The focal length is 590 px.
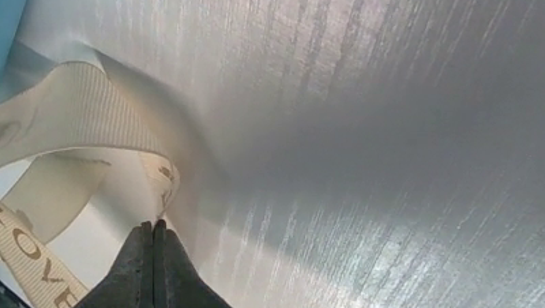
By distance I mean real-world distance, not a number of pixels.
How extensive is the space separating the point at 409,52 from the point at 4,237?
4.71 inches

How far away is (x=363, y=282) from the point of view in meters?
0.131

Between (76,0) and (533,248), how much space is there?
106mm

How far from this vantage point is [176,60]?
126 mm

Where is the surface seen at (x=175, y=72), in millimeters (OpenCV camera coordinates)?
(-22, -18, 129)

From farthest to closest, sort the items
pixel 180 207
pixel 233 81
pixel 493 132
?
pixel 180 207
pixel 233 81
pixel 493 132

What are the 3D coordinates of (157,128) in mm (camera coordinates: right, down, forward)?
(-28, -6, 143)

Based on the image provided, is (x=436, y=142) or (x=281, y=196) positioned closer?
(x=436, y=142)

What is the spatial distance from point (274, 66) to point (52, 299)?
0.099m

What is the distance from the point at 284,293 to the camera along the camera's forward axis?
149mm

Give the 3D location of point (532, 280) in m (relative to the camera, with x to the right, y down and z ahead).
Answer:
(0.042, 0.021, 0.107)

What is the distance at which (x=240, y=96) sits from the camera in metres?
0.121

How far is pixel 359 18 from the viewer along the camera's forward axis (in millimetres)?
98

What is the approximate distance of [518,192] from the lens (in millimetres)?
100

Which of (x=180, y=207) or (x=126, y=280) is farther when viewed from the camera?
(x=180, y=207)

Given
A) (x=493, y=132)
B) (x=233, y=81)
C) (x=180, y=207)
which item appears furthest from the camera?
(x=180, y=207)

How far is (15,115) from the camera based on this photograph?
0.468 ft

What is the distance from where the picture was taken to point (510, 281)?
0.359 feet

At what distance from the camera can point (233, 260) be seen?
15.4 cm

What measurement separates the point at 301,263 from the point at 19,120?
79mm

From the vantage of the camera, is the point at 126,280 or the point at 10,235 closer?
the point at 126,280

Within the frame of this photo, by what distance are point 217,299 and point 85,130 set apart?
0.062m

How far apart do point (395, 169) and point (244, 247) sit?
0.171 feet
